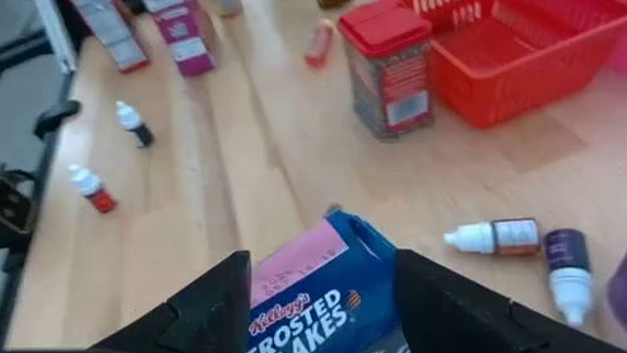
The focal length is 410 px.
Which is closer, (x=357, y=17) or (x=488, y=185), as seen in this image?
(x=488, y=185)

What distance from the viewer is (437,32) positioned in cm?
39.6

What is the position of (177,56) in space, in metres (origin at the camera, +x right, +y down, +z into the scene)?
(-0.152, -0.134, 0.455)

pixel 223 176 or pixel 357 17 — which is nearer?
pixel 357 17

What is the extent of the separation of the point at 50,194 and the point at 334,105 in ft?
0.947

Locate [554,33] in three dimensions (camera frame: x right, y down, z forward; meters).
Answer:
(0.183, -0.108, 0.333)

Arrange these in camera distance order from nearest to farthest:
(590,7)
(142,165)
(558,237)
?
(558,237) → (590,7) → (142,165)

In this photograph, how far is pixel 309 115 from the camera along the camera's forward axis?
14.62 inches

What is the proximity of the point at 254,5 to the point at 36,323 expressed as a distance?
461mm

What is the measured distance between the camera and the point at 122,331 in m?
0.061

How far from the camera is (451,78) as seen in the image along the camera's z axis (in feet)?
0.967

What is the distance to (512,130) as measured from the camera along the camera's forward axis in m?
0.303

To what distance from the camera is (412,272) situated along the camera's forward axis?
0.093 metres

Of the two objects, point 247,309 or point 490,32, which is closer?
point 247,309

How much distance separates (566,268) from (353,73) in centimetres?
19.1

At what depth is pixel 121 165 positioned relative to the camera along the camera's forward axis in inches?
15.30

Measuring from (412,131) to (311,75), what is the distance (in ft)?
0.441

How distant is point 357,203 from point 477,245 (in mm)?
84

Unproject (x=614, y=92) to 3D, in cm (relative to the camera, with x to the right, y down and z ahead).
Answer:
(21.0, -5.8, 30.6)

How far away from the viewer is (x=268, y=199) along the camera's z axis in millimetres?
312

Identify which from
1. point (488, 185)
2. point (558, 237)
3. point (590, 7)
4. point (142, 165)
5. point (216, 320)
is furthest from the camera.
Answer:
point (142, 165)

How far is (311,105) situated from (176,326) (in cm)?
33.1

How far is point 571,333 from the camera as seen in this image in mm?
64
